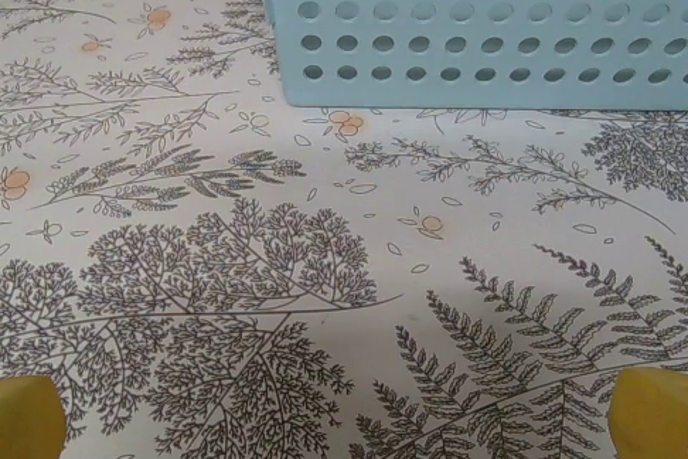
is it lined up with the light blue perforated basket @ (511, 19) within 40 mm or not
no

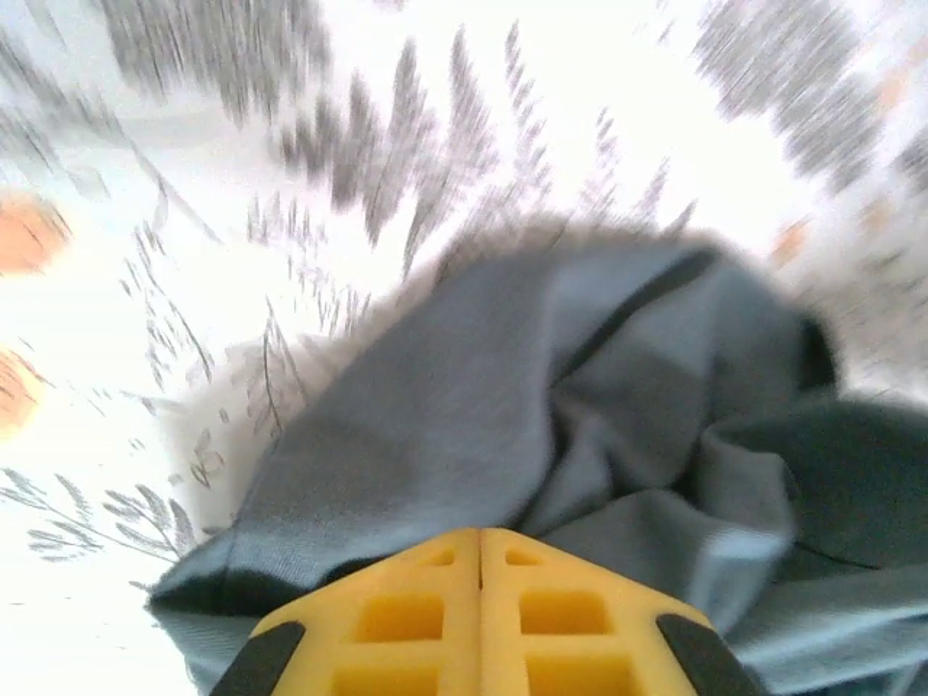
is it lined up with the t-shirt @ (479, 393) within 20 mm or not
yes

